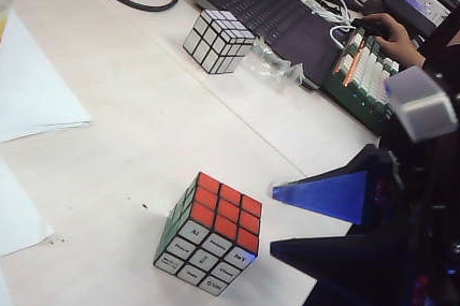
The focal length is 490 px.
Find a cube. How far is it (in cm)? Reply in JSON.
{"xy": [210, 237], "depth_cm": 33.5}
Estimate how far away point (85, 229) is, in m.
0.354
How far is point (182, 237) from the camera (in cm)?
33.9
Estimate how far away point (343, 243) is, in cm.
29.2
